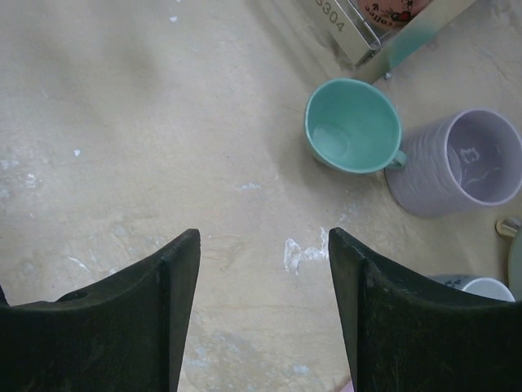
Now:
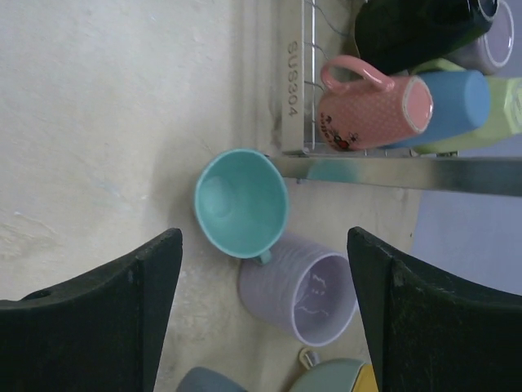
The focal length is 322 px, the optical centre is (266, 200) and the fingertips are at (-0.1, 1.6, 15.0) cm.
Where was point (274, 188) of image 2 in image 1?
[369, 97]
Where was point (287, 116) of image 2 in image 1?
[338, 34]
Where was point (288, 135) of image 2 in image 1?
[350, 47]
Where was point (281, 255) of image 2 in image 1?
[414, 149]
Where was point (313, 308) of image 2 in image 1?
[480, 174]
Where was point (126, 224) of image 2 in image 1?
[278, 203]
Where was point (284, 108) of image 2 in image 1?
[331, 30]
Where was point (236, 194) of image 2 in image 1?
[342, 128]
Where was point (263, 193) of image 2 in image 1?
[361, 109]
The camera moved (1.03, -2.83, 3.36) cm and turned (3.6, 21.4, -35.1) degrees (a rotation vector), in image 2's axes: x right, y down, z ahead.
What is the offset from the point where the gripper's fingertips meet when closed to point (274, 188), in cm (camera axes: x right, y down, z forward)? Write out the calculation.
Same point in image 1: (369, 97)
Lens distortion: small
With the camera's turn undone = (369, 97) rotated by (-3.6, -21.4, 35.1) degrees = (283, 161)
Parallax in y = 161 − 188 = -27 px
Pixels from centre = 161 − 200 = -39 px
Depth = (focal length × move down − pixels from centre × move ahead) / parallax = (322 × (-2.83) − (-39) × 3.36) / (-27) = (-911.26 − (-131.04)) / (-27) = -780.22 / (-27) = 28.9 cm
Right of the camera = (x − centre x) × depth / focal length = (274 − 266) × 28.9 / 322 = 0.7 cm
Down from the camera = (y − centre y) × depth / focal length = (188 − 200) × 28.9 / 322 = -1.1 cm
From the fingertips = (right, down, depth) − fingertips = (0.7, -1.1, 28.9) − (-0.1, 1.6, 15.0) = (0.8, -2.7, 13.9) cm
Between the fingers? no
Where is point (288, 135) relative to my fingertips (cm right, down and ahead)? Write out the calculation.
Same point in image 1: (350, 47)
Lens distortion: small
With the camera's turn undone = (350, 47) rotated by (-3.6, -21.4, 35.1) degrees = (295, 114)
Parallax in y = 114 − 135 = -21 px
Pixels from centre = 114 − 200 = -86 px
Depth = (focal length × move down − pixels from centre × move ahead) / parallax = (322 × (-2.83) − (-86) × 3.36) / (-21) = (-911.26 − (-288.96)) / (-21) = -622.3 / (-21) = 29.6 cm
Right of the camera = (x − centre x) × depth / focal length = (288 − 266) × 29.6 / 322 = 2.0 cm
Down from the camera = (y − centre y) × depth / focal length = (135 − 200) × 29.6 / 322 = -6.0 cm
From the fingertips = (right, down, depth) − fingertips = (2.0, -6.0, 29.6) − (-0.1, 1.6, 15.0) = (2.1, -7.6, 14.6) cm
Between the fingers? no
